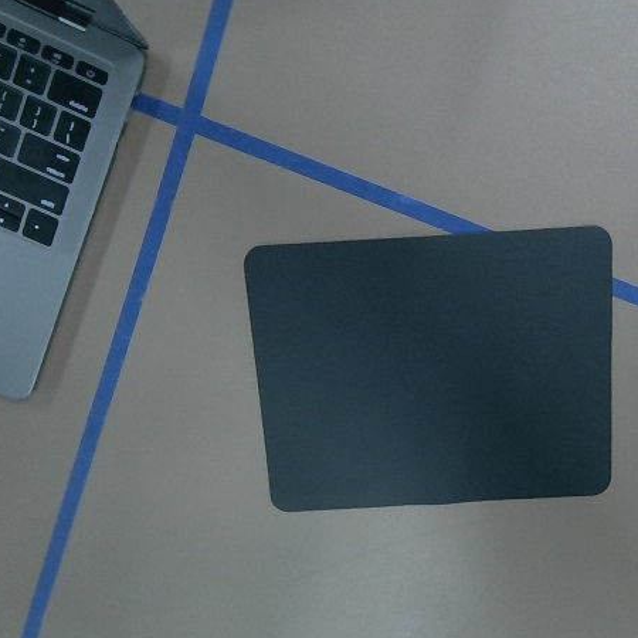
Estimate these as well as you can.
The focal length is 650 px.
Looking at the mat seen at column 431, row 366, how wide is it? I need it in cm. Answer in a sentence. Measured across, the mat seen at column 431, row 366 comes to 20.8 cm.
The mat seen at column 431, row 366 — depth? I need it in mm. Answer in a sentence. The mat seen at column 431, row 366 has a depth from the camera of 387 mm.
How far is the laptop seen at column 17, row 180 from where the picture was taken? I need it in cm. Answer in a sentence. Seen from the camera, the laptop seen at column 17, row 180 lies at a depth of 35.6 cm.
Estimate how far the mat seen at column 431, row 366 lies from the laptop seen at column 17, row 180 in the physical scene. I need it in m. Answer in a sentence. The mat seen at column 431, row 366 lies at a distance from the laptop seen at column 17, row 180 of about 0.251 m.
